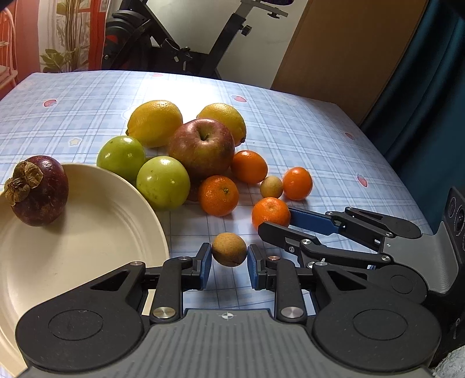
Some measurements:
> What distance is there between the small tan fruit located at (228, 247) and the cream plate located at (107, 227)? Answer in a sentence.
My estimate is 0.104 meters.
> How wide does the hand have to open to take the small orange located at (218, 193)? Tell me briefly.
0.037 meters
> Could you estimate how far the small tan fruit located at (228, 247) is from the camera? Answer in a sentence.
The depth is 0.145 meters.
